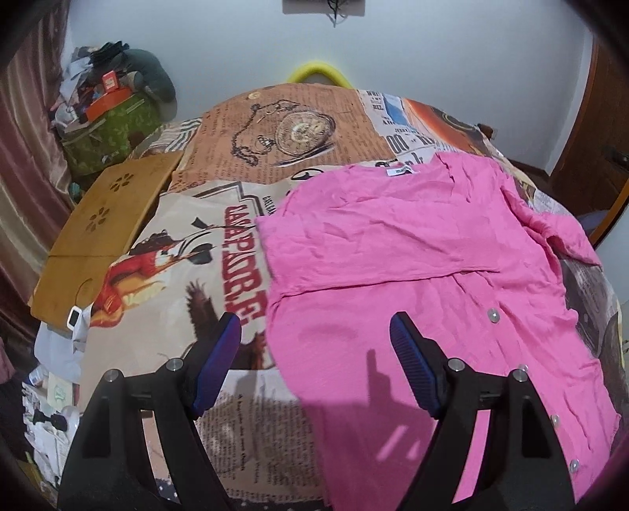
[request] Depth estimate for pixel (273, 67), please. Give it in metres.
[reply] around 1.013 m
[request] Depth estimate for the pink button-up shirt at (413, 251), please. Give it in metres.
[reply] around 0.202 m
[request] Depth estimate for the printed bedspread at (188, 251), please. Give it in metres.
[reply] around 0.259 m
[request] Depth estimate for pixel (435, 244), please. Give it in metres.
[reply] around 0.200 m
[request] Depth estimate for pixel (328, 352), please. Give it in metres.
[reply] around 0.159 m
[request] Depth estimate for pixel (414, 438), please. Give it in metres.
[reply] around 0.110 m
